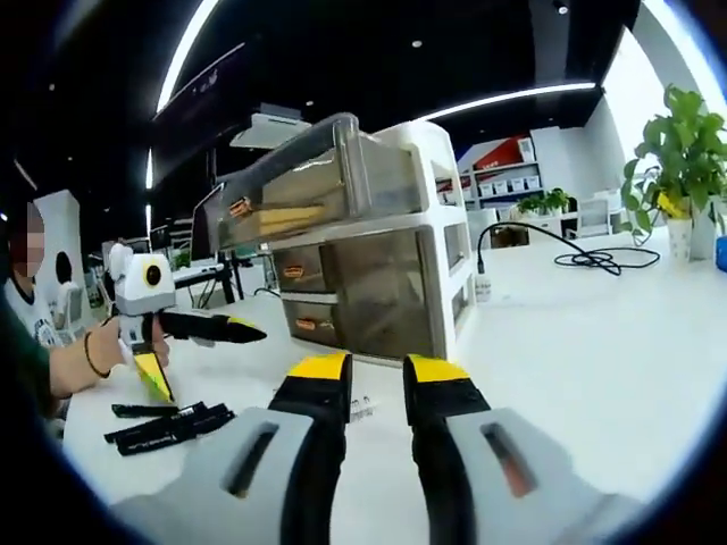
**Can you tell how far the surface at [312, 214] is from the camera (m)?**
That's 0.132 meters.

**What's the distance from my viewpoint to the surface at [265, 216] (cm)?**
I'd estimate 15.4 centimeters.

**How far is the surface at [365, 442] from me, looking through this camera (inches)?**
The surface at [365, 442] sits about 5.0 inches away.

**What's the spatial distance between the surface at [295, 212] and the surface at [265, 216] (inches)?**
Close to 1.3 inches.

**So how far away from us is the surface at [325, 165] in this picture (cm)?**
I'd say 12.1 centimeters.

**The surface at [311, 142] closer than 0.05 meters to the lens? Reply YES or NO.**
NO.

